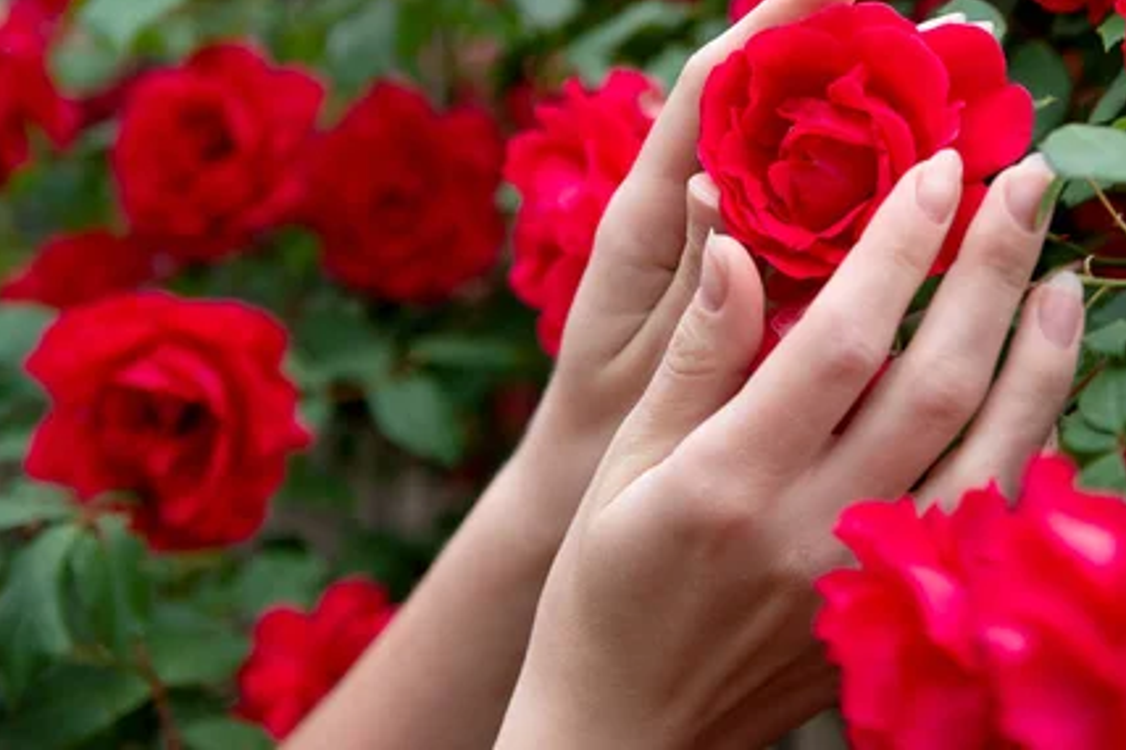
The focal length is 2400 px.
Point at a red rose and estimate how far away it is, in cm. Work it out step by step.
Location: (851, 127)
Edge pixels: (711, 177), (1003, 72)
Span in pixels = √((1003 − 711)² + (177 − 72)²) = 310 px
Actual span ≈ 7.1 cm
Depth = focal length × actual span / span in pixels = 2400 × 7.1 / 310 = 55.0 cm
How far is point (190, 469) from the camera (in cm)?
77.5
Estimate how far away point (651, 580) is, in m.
0.553
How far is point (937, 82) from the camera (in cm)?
53.5
